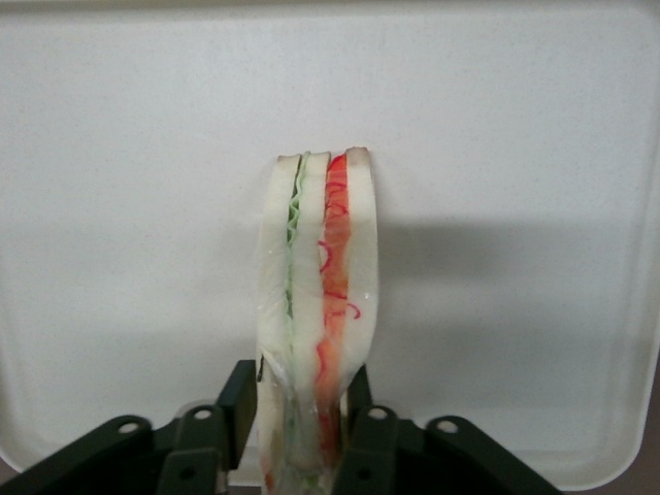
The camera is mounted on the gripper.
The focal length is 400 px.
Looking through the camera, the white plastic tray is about 19.8 cm away.
